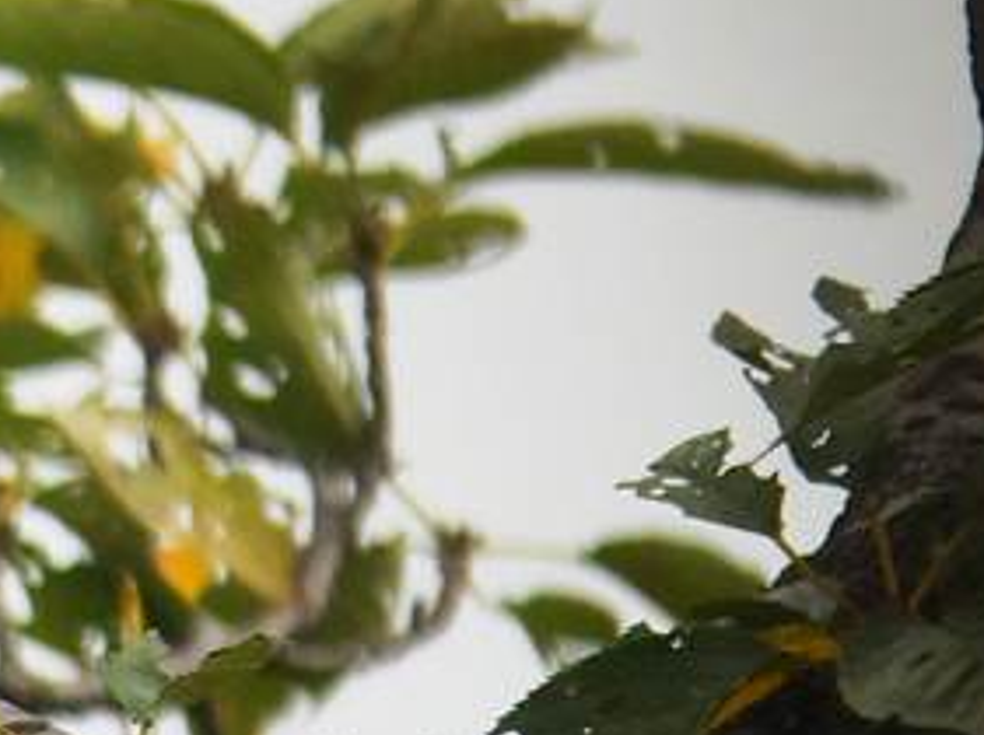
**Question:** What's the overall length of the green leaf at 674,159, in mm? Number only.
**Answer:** 93

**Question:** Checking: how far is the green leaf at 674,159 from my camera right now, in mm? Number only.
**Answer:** 1009

